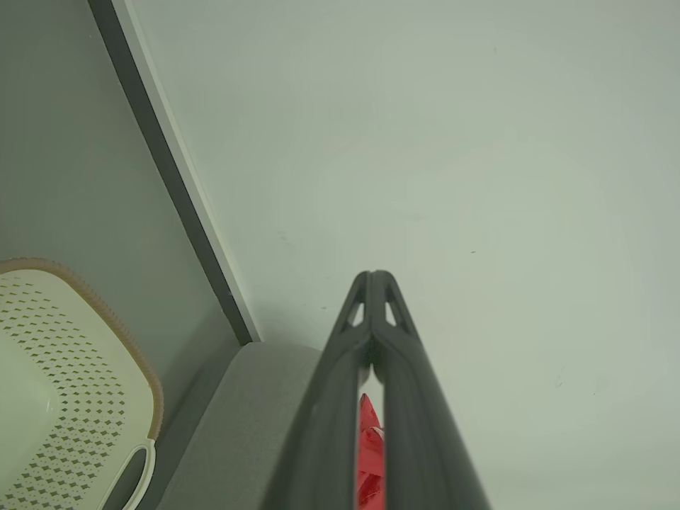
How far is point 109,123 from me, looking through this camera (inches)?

23.4 inches

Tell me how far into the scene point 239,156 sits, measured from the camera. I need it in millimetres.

627 millimetres

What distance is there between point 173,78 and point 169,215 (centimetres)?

25.6 centimetres

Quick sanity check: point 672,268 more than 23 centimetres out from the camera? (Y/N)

Y

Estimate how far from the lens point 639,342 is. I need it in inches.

25.3 inches

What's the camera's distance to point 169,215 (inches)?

28.1 inches

